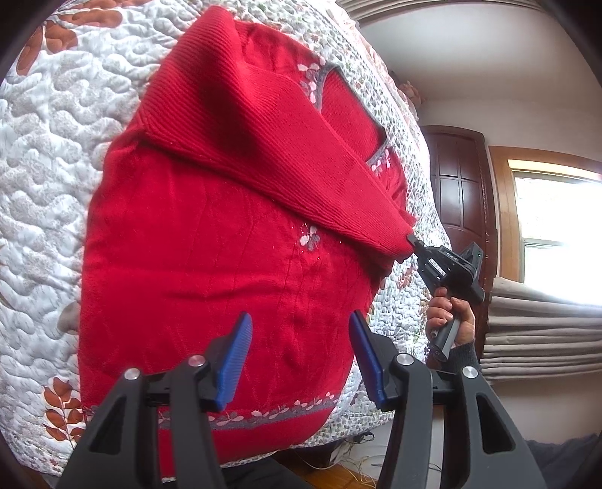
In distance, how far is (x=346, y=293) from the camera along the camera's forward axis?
0.349m

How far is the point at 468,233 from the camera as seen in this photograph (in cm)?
107.5

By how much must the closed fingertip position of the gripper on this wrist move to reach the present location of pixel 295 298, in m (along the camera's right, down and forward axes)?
(-0.006, 0.016, 0.138)

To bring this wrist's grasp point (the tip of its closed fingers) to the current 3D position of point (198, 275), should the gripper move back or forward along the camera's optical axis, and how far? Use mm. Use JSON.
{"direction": "forward", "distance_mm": 52}

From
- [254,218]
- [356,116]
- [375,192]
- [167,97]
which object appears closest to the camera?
[167,97]

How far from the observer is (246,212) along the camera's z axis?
21.1cm

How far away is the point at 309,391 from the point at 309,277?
0.179 metres

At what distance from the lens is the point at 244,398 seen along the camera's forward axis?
0.740 feet

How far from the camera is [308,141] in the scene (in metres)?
0.233

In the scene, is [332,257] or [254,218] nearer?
[254,218]

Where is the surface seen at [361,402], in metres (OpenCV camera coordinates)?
(0.163, 0.395, 0.513)

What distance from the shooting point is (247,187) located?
204mm

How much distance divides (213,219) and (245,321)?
0.372ft

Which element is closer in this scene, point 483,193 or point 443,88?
point 483,193

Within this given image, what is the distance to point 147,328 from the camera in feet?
0.505

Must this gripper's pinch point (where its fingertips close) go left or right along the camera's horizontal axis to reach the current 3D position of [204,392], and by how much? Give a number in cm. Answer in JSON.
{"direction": "left", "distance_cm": 3.0}

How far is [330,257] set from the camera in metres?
0.307

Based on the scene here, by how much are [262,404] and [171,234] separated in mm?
223

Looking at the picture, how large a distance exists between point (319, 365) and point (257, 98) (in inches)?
13.72

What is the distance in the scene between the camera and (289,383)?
0.275 metres

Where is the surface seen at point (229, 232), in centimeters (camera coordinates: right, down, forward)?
(-6.4, -2.1, 20.2)

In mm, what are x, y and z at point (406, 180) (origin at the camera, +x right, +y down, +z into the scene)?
(211, -150, 407)

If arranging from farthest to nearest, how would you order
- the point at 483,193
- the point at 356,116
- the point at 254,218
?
the point at 483,193 > the point at 356,116 > the point at 254,218

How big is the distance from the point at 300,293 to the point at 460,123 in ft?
6.599

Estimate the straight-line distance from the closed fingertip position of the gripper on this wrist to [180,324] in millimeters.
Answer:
116

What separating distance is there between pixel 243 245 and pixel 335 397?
0.323m

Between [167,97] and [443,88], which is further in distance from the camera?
[443,88]
